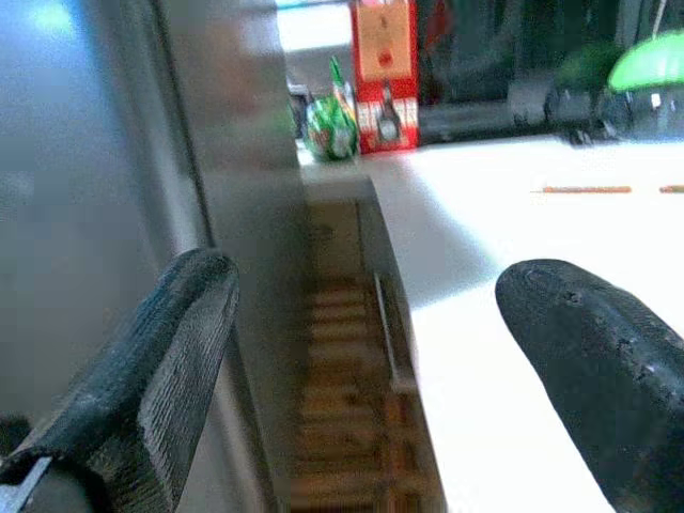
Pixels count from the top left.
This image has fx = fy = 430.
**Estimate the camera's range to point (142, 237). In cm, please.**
around 18.7 cm

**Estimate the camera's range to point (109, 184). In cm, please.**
around 17.9 cm

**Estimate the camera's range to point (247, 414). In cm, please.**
around 24.8 cm

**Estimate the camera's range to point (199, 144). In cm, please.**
around 21.0 cm

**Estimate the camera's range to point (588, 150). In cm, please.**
around 59.0 cm

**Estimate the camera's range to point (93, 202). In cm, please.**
around 18.1 cm

